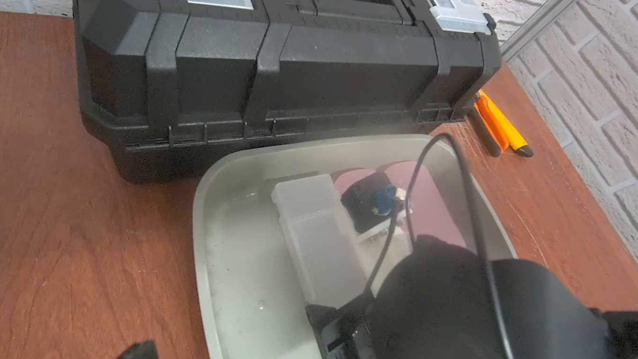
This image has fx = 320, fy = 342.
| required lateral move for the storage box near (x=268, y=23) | left |
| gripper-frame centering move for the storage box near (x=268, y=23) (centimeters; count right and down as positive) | -2.7, -7.4 |
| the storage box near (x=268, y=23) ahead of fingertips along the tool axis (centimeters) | 17.9 |
